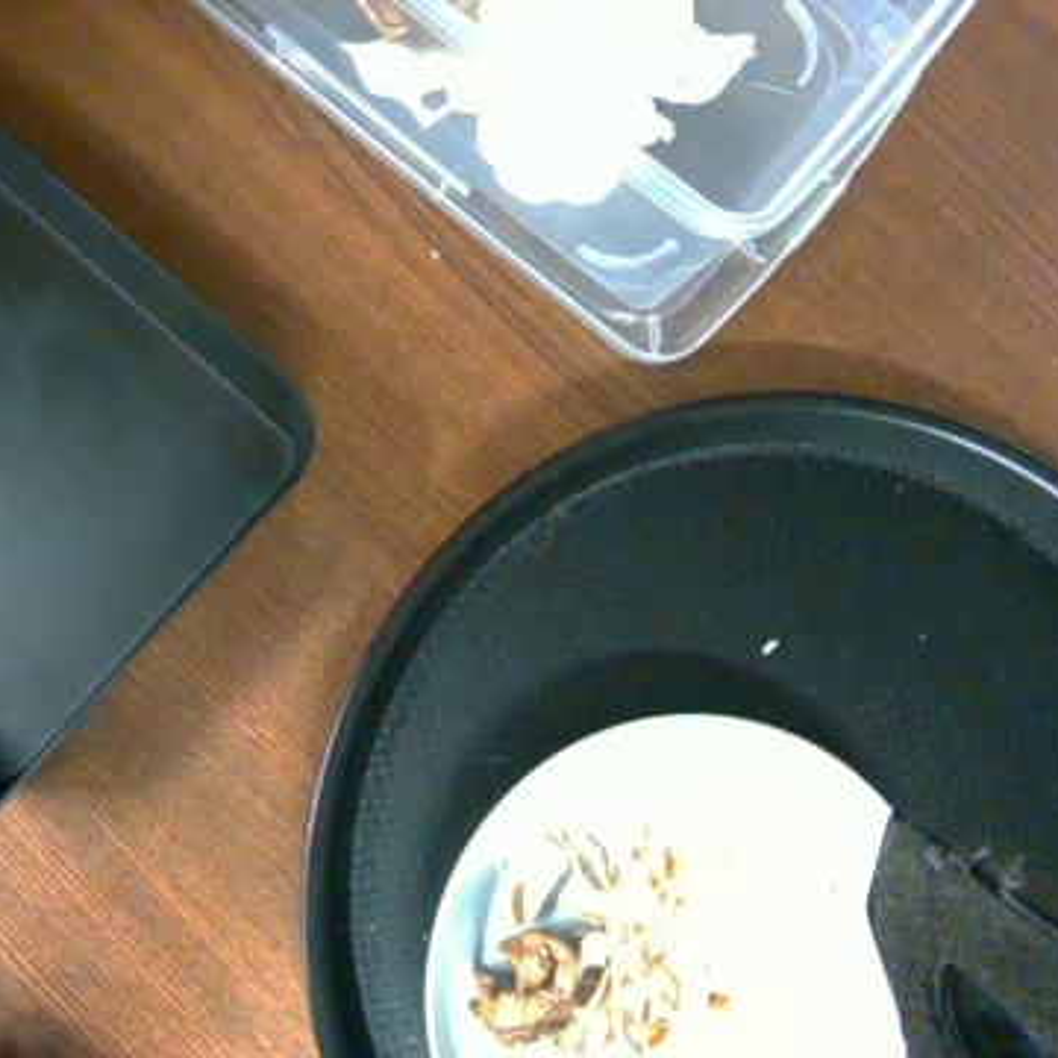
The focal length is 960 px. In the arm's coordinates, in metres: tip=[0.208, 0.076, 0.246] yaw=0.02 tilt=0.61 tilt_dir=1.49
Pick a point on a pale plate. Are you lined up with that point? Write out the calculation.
Pale plate: at (747, 797)
Spot straight below the gripper: (365, 729)
Offset right in the picture ≈ 0.139 m
Offset up in the picture ≈ -0.024 m
Picture right, in the arm's axes = (cos(yaw), sin(yaw)) = (cos(0.02), sin(0.02)) = (1.000, 0.020)
Picture up, in the arm's axes = (-sin(yaw), cos(yaw)) = (-0.020, 1.000)
Move = offset right × picture right + offset up × picture up = 0.139 × (1.000, 0.020) + (-0.024) × (-0.020, 1.000) = (0.139, -0.021) m
Target = tip + move = (0.208, 0.076) + (0.139, -0.021) = (0.347, 0.055) m
Length of the move = √(0.139² + (-0.021)²) = 0.141 m
Lined up (within 0.02 m)? 0.141 ≥ 0.02, so no
